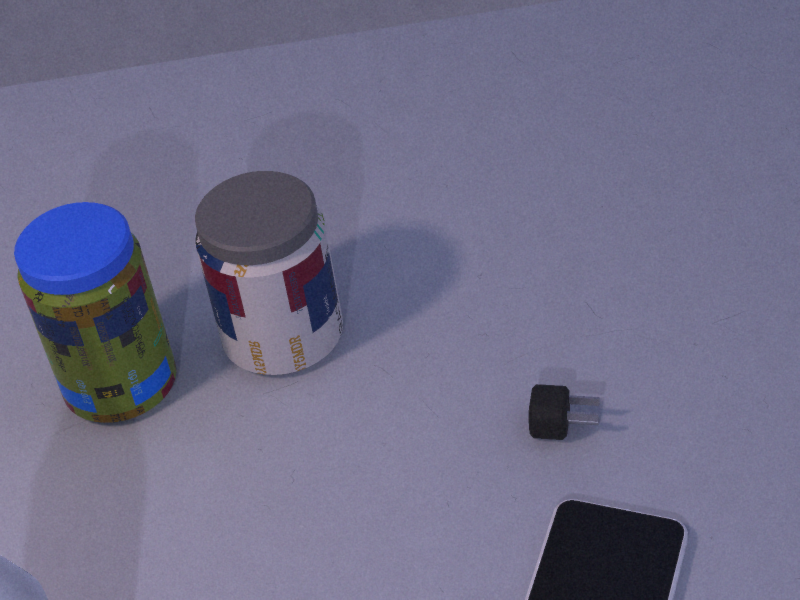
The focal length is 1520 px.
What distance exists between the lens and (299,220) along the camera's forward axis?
917mm

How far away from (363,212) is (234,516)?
0.905 ft

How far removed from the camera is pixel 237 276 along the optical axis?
917mm

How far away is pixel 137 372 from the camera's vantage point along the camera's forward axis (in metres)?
0.940

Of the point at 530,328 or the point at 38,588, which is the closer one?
the point at 38,588

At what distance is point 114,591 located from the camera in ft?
2.867

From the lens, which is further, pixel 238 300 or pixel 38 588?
pixel 238 300

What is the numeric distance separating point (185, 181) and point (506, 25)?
0.980ft

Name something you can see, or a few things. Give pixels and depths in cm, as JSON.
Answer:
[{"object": "jar", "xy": [268, 272], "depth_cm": 91.5}]

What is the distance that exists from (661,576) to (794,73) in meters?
0.480

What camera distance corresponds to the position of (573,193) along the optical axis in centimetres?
108.0

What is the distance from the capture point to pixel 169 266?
3.508 ft

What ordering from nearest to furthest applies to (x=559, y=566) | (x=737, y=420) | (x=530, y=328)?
(x=559, y=566), (x=737, y=420), (x=530, y=328)

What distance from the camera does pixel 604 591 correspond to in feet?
2.722

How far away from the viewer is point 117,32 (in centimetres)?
295.2

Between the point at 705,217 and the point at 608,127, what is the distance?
12.1 cm

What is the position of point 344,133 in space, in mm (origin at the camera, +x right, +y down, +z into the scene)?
(-42, -127, 1157)

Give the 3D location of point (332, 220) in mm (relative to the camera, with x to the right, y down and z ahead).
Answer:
(-48, -57, 1086)
